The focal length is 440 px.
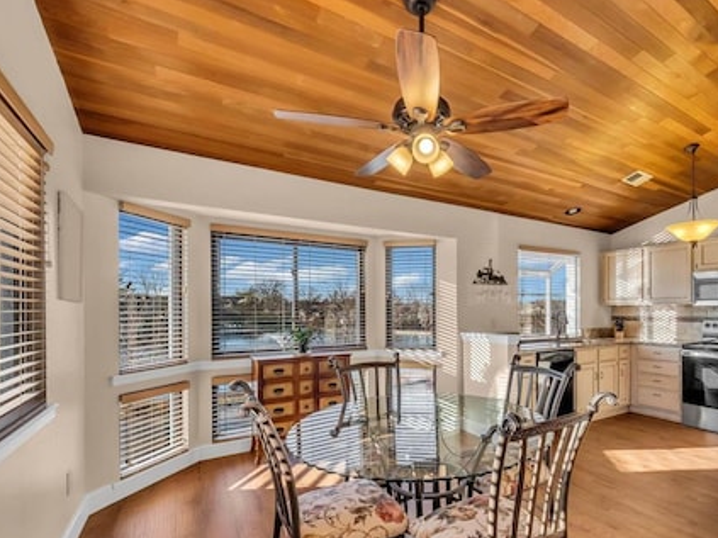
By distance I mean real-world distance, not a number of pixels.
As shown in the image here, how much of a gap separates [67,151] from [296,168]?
1.49 meters

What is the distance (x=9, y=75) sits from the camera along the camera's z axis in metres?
2.02

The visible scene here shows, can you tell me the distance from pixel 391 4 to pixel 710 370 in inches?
182

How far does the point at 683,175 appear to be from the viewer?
4.20 m

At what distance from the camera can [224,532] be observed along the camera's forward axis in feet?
8.72

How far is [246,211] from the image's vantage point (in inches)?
144

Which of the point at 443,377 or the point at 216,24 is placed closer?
the point at 216,24

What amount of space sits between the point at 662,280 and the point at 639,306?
26.6 inches

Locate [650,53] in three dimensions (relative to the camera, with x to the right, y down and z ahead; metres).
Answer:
(1.81, -1.32, 2.55)

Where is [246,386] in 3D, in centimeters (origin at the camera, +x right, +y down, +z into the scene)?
(-41, 46, 174)

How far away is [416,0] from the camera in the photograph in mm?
2173

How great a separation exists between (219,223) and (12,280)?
2.04m

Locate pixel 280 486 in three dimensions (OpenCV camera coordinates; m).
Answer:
(-0.30, 0.87, 1.73)

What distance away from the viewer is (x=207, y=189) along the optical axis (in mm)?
3563

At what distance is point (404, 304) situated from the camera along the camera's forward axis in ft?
15.6

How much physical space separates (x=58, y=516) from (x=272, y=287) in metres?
2.38

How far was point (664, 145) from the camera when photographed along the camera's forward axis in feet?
11.7

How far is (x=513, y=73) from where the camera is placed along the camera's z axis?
8.84ft

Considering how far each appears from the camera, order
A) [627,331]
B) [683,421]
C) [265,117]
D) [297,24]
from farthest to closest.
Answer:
[627,331], [683,421], [265,117], [297,24]

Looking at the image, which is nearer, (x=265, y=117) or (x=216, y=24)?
(x=216, y=24)

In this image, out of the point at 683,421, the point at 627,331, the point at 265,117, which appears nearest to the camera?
the point at 265,117

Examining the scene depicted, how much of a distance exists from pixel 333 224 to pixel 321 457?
2.42 meters

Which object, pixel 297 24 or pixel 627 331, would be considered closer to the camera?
pixel 297 24
